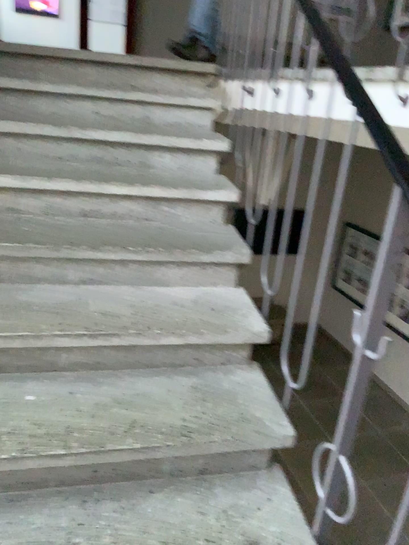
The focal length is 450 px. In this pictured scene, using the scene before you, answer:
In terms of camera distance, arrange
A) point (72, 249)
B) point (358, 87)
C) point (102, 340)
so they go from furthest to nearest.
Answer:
point (358, 87) > point (72, 249) > point (102, 340)

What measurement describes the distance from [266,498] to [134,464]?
38cm

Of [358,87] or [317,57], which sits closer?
[358,87]

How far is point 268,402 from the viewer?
4.52ft

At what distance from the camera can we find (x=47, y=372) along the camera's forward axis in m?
1.40

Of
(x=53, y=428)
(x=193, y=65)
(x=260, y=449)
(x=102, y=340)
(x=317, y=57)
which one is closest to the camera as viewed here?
(x=53, y=428)

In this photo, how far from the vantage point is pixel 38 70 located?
2.42m

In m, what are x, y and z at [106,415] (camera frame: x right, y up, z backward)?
(-0.27, -0.41, -1.25)

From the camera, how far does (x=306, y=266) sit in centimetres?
135

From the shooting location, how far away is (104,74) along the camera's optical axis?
2479 mm

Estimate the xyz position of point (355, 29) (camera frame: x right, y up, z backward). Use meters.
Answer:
(0.63, 0.98, -1.88)

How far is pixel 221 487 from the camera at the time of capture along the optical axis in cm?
127

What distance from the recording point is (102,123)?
2.22 metres

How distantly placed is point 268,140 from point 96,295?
305cm

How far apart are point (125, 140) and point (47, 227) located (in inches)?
23.5

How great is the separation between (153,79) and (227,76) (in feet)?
1.53

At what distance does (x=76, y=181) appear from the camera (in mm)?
1886

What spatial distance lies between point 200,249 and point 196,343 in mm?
421

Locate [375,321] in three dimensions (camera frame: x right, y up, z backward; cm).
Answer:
(36, -12, -96)

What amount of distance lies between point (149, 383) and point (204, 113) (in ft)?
4.90

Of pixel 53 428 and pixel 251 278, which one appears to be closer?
pixel 53 428

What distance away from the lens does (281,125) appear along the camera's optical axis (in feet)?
8.73

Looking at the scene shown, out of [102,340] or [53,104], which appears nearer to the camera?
[102,340]
